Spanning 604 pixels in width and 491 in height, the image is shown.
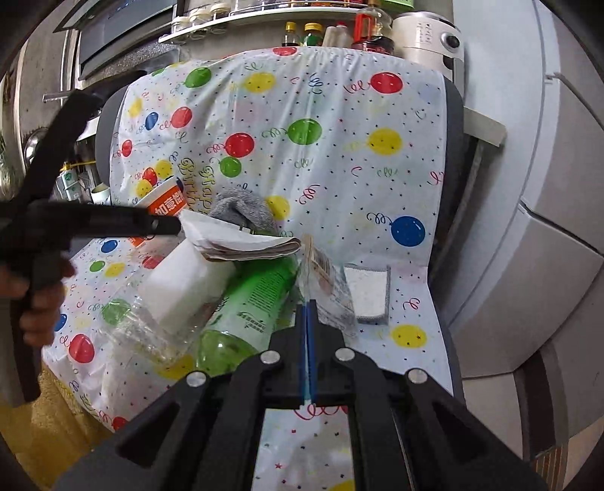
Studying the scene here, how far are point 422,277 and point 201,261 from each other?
31.4 centimetres

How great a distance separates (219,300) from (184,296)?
1.62 inches

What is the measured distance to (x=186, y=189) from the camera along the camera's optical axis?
1.241 feet

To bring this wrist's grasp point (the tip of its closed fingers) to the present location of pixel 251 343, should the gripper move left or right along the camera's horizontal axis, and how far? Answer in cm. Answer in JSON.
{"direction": "left", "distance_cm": 4.4}

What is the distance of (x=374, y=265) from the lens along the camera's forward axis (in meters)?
0.344

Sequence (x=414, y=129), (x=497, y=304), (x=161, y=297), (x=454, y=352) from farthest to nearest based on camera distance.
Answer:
1. (x=497, y=304)
2. (x=414, y=129)
3. (x=454, y=352)
4. (x=161, y=297)

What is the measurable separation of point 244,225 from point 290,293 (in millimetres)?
133

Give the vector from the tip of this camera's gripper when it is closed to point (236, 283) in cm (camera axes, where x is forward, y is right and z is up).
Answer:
(10.9, -7.1, 0.6)

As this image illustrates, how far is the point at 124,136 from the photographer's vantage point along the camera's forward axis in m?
0.360

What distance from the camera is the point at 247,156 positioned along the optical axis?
0.341m

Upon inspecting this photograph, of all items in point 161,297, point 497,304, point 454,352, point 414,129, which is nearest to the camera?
point 161,297

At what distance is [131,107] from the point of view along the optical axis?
1.106 feet

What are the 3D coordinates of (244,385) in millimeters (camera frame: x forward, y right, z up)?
(62, -18, -40)

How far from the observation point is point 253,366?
71mm

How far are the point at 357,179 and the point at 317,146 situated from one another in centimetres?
7.7

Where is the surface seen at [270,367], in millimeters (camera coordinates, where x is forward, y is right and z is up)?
(71, -11, -38)

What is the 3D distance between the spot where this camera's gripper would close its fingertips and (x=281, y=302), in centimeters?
12.3

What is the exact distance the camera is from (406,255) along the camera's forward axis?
1.098ft

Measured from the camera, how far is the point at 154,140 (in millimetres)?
345

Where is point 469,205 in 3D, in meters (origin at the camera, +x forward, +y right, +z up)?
(0.465, 0.420, 0.123)

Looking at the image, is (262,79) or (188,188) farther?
(188,188)

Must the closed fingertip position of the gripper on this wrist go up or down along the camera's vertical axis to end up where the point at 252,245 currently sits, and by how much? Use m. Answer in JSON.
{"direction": "up", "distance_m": 0.046}

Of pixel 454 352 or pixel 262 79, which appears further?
pixel 262 79

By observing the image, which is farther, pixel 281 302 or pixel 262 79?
pixel 262 79

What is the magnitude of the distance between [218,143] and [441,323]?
0.433 metres

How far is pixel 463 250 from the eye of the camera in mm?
496

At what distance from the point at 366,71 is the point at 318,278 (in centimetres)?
33.2
